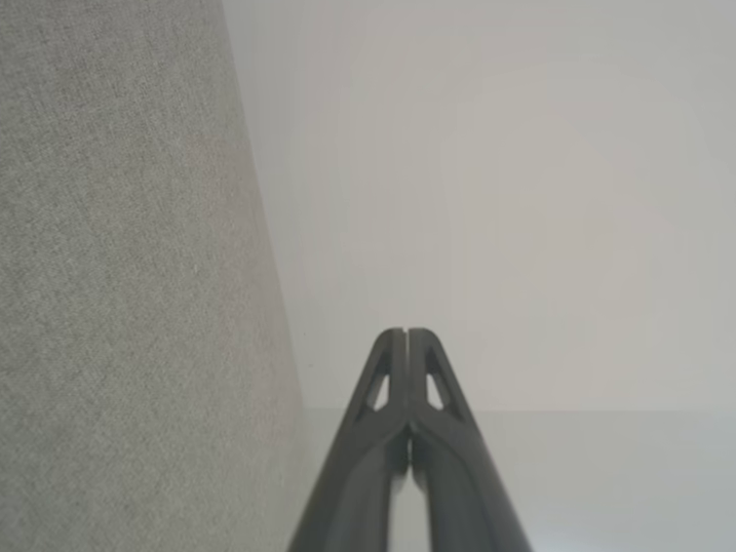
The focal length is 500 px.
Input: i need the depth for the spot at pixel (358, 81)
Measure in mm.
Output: Seen from the camera, the spot at pixel (358, 81) lies at a depth of 464mm.
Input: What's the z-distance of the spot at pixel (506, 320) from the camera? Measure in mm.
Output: The spot at pixel (506, 320) is at a depth of 579mm.
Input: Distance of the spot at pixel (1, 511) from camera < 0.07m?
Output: no
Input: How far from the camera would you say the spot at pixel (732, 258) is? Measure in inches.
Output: In camera coordinates, the spot at pixel (732, 258) has a depth of 19.5in.
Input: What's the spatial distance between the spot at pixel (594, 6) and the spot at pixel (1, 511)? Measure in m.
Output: distance from the spot at pixel (594, 6) to the spot at pixel (1, 511) is roughly 0.496m
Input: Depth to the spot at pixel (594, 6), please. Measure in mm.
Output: Along the camera's viewing axis, the spot at pixel (594, 6) is 410mm out.
